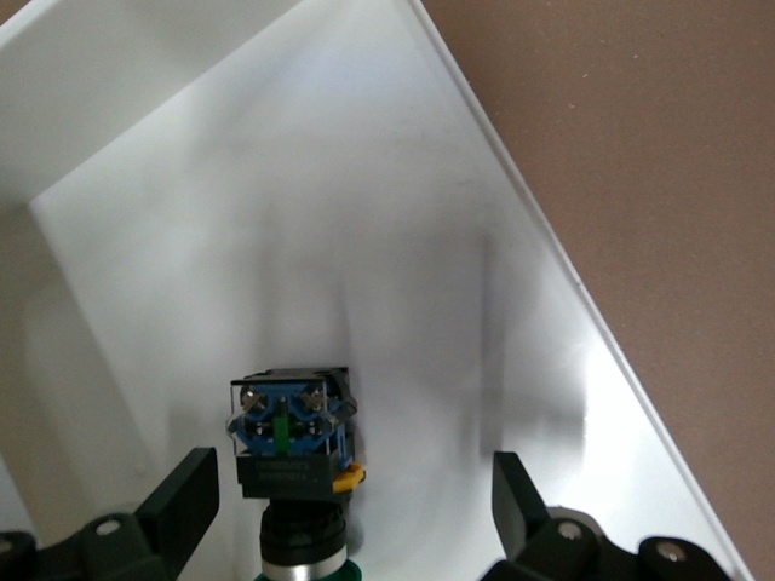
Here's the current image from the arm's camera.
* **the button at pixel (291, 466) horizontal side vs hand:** left
